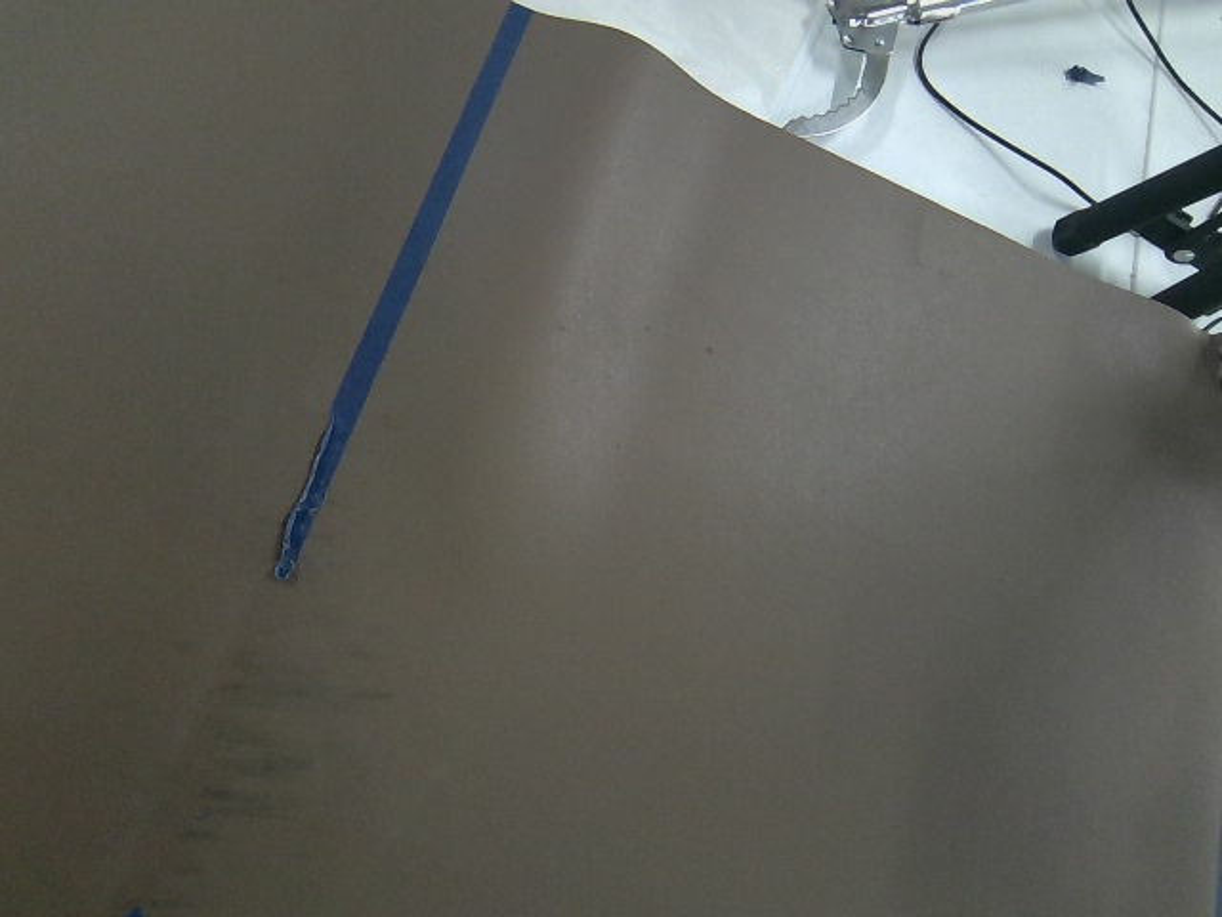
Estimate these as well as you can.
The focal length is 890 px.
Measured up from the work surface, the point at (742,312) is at 0 centimetres.
